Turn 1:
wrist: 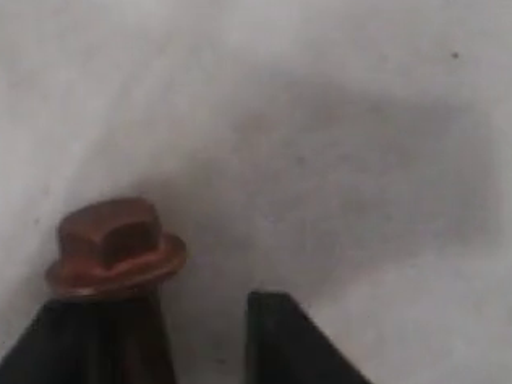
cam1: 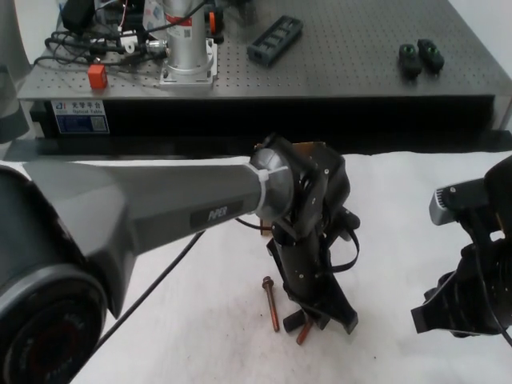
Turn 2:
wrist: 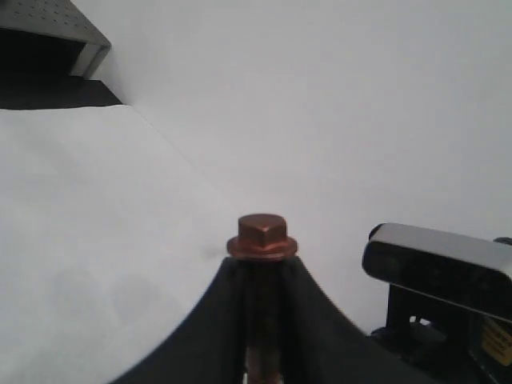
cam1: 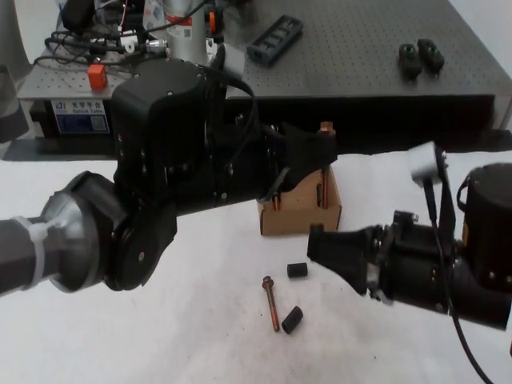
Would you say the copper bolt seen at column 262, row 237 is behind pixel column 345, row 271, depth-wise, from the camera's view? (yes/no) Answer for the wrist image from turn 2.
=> No.
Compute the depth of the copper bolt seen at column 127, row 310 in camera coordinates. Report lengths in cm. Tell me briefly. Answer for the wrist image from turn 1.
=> 11.5 cm, roughly.
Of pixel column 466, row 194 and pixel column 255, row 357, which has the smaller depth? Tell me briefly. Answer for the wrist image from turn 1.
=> Pixel column 255, row 357.
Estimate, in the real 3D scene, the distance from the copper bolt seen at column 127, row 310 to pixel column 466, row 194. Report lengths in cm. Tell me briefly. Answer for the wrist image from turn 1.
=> About 5.8 cm.
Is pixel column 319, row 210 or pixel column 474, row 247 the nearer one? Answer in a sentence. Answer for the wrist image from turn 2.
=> Pixel column 474, row 247 is closer to the camera.
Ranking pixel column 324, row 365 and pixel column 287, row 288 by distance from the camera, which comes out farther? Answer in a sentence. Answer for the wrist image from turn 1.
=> Pixel column 287, row 288, it's more distant.
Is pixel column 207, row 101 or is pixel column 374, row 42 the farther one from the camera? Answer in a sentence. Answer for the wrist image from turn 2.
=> Pixel column 207, row 101 is the farther one.
